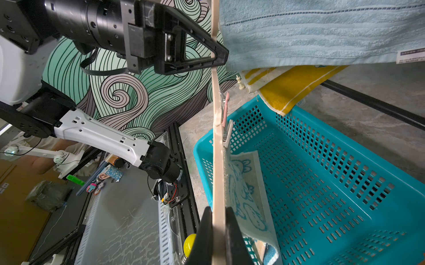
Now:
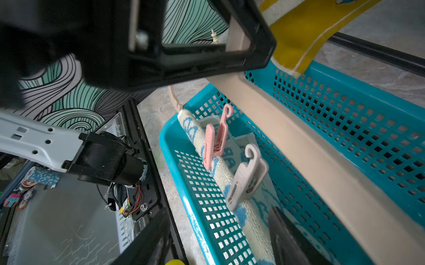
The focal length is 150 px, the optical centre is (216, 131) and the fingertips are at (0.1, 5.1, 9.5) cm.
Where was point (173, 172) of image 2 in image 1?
[201, 174]
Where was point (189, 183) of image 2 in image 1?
[211, 183]
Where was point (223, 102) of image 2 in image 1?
[240, 127]
